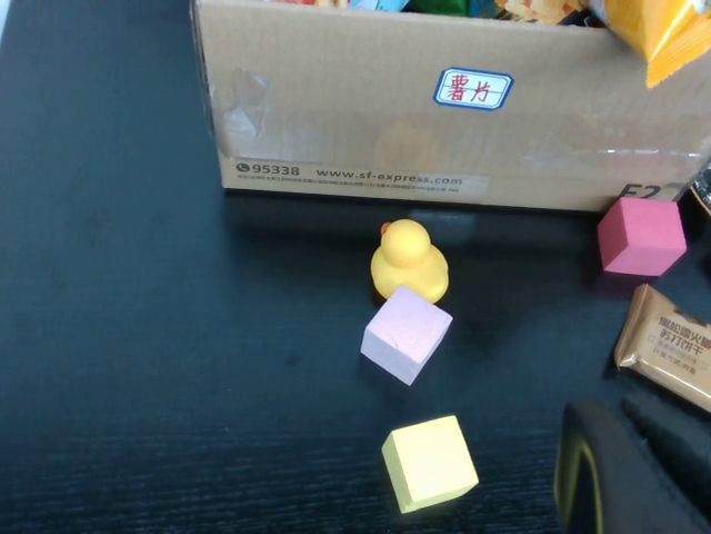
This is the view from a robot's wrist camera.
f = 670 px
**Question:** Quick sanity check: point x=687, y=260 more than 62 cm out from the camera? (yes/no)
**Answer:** No

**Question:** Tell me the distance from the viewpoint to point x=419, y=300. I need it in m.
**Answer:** I'd say 0.390 m.

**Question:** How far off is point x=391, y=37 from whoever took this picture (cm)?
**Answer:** About 33.8 cm.

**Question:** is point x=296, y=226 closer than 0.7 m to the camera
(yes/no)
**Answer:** Yes

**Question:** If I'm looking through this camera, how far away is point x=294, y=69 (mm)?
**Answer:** About 357 mm.

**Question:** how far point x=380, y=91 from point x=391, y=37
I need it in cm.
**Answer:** Around 3.7 cm.

